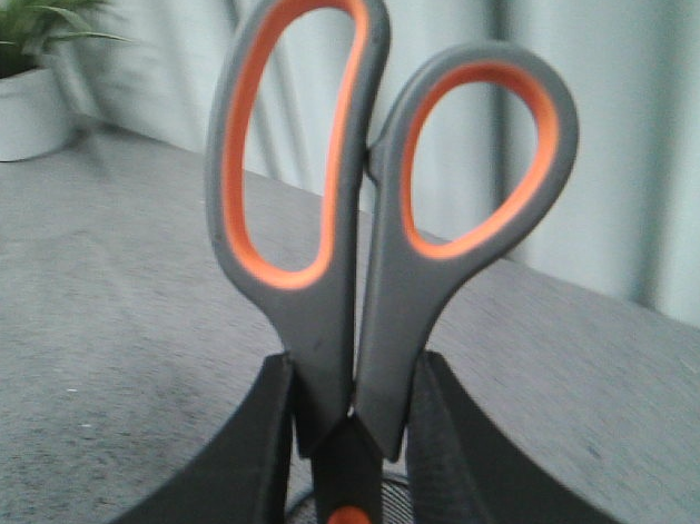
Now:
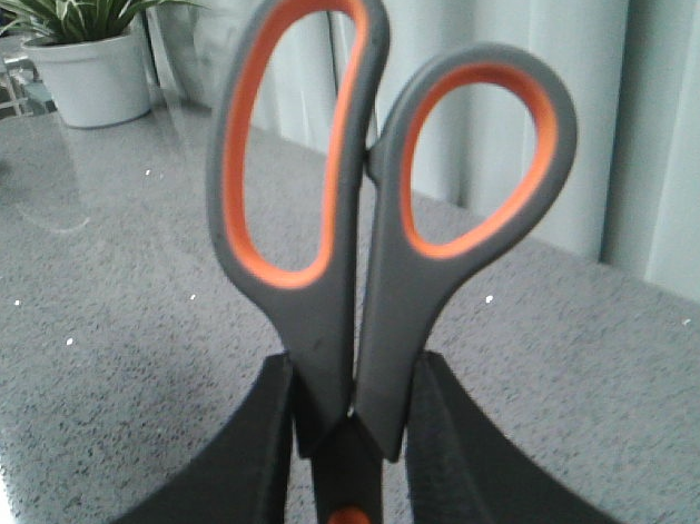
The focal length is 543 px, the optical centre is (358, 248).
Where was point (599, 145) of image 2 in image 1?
[489, 162]
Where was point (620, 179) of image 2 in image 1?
[508, 187]
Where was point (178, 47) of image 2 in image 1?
[94, 75]
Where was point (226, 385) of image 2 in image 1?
[210, 393]
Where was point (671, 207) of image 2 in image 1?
hidden
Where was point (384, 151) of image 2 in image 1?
moved
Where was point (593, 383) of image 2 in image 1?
[500, 351]
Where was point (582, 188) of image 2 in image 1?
[480, 196]
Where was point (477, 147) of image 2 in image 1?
hidden
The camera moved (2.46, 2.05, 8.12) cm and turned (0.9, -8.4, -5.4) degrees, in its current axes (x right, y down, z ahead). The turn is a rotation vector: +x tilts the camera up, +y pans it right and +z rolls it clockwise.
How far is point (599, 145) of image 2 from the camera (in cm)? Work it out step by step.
Match in image 1: (489, 162)
Lens distortion: small
With the camera's turn undone = (489, 162) rotated by (-0.9, 8.4, 5.4) degrees = (584, 184)
Shift in y = 184 - 145 = 39 px
Pixels from centre = 184 - 248 = -64 px
Depth = (focal length × move down - pixels from centre × move ahead) / shift = (543 × 2.05 - (-64) × 8.12) / 39 = (1113.15 - (-519.68)) / 39 = 1632.83 / 39 = 41.9 cm
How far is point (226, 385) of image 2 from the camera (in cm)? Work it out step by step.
Match in image 1: (210, 393)
Lens distortion: small
With the camera's turn undone = (210, 393) rotated by (-0.9, 8.4, 5.4) degrees = (279, 387)
Shift in x = 279 - 226 = 53 px
Pixels from centre = 279 - 358 = -79 px
Depth = (focal length × move right - pixels from centre × move ahead) / shift = (543 × 2.46 - (-79) × 8.12) / 53 = (1335.78 - (-641.48)) / 53 = 1977.26 / 53 = 37.3 cm
